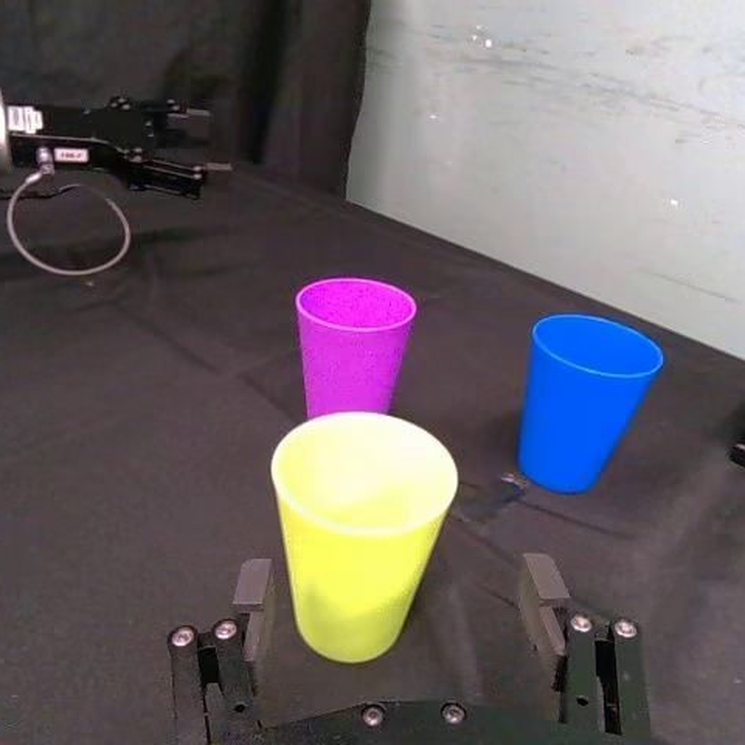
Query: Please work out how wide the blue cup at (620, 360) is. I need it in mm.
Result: 54
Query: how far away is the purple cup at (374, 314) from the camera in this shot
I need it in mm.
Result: 356
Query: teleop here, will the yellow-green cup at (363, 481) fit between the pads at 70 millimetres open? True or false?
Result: True
